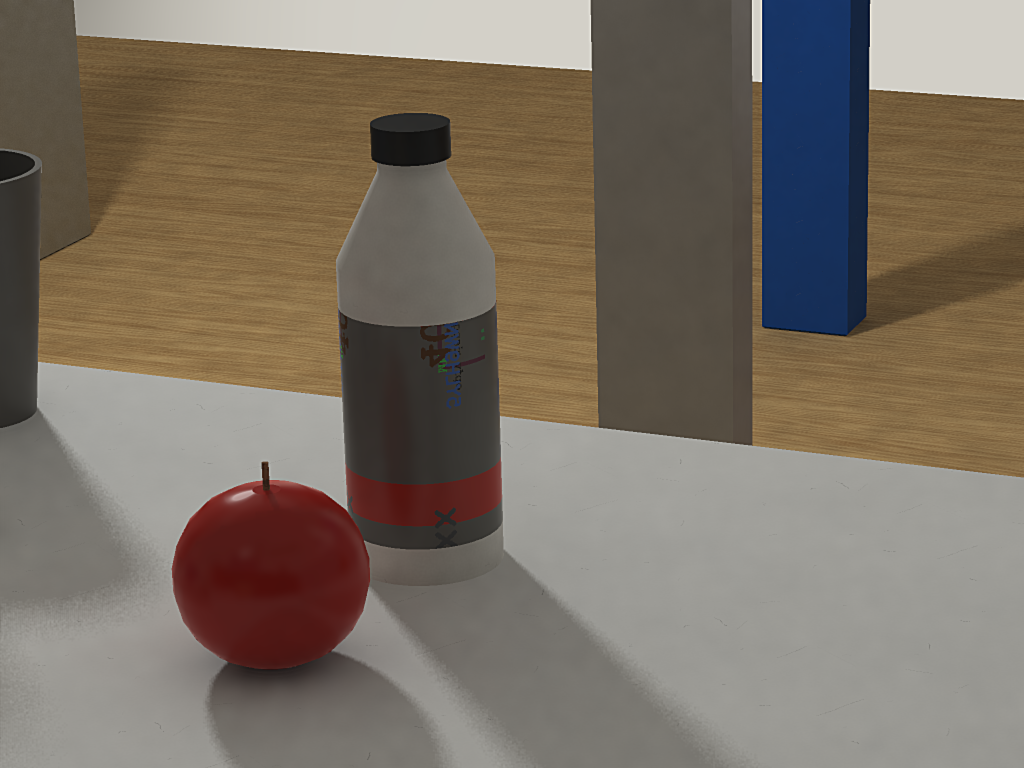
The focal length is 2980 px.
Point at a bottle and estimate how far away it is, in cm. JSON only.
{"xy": [420, 366], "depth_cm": 110.7}
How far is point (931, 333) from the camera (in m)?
4.330
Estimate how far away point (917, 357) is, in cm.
422.7
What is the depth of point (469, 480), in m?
1.128
